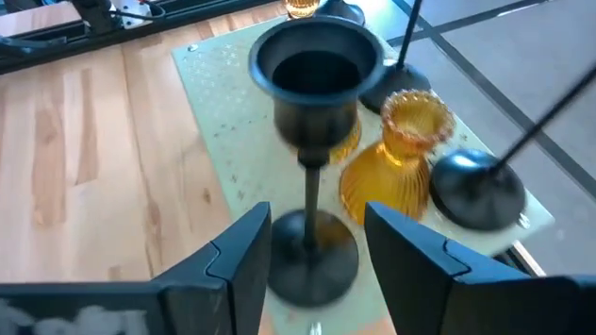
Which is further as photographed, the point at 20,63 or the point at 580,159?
the point at 580,159

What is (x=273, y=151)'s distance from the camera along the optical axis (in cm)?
26.1

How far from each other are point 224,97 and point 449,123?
0.205m

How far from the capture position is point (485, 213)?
0.212 metres

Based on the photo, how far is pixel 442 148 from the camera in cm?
25.7

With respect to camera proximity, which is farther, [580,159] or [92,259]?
[580,159]

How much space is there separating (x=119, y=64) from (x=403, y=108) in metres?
0.534

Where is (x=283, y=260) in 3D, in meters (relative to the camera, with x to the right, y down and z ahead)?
(-0.010, 0.061, 0.200)

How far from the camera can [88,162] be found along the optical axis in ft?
1.386

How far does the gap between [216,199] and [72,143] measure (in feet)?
0.799

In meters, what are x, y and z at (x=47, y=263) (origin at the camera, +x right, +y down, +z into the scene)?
(-0.292, 0.112, 0.352)

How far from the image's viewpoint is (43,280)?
0.342 meters

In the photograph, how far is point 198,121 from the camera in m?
0.281

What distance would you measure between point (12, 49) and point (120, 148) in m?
0.282

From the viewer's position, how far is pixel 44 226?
0.376m

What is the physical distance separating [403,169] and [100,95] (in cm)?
50.0

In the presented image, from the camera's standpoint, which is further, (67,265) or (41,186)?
(41,186)

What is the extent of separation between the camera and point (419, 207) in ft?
0.712

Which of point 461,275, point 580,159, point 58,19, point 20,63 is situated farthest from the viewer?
point 580,159

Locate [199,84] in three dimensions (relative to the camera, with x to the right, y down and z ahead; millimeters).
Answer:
(-98, -83, 304)

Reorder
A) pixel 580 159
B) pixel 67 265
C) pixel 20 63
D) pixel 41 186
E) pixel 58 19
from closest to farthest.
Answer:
pixel 67 265 < pixel 41 186 < pixel 20 63 < pixel 58 19 < pixel 580 159

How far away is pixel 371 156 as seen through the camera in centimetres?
21.0

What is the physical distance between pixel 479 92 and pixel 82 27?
1734 mm
